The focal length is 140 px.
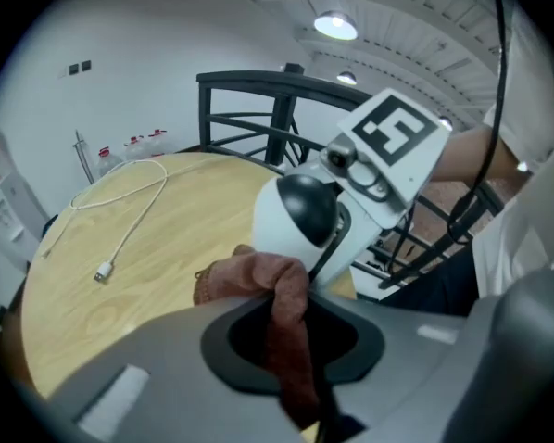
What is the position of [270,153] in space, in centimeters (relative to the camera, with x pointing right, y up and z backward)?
(-6.8, 71.4, -137.6)

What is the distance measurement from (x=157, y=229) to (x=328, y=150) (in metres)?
0.216

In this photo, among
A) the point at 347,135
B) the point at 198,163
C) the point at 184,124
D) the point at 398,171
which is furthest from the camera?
the point at 184,124

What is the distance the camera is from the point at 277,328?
85mm

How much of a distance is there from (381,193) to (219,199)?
8.32 inches

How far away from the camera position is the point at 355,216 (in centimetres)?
10.5

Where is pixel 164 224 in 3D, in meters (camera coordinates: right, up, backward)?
(-0.150, -0.005, -0.160)

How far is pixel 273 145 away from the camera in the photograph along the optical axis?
132.6 cm

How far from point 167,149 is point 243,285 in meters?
1.903

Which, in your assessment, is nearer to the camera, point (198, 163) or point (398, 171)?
point (398, 171)

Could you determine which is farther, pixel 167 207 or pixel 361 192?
pixel 167 207

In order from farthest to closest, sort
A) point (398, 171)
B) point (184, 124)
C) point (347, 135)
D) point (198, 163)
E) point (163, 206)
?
1. point (184, 124)
2. point (198, 163)
3. point (163, 206)
4. point (347, 135)
5. point (398, 171)

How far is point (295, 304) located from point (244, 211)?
0.490 feet

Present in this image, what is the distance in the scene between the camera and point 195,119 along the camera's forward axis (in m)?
1.411

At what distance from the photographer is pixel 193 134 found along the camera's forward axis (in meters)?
1.513

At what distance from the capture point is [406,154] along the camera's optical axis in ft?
0.206

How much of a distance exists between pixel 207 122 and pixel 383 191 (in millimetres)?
807

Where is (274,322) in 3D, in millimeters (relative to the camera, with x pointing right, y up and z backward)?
(-2, -72, -87)

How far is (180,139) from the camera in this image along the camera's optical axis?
55.01 inches

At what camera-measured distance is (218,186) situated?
0.235m

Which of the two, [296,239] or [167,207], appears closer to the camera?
[296,239]

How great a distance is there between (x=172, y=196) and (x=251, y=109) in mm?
2641

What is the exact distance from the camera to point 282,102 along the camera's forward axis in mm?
1017
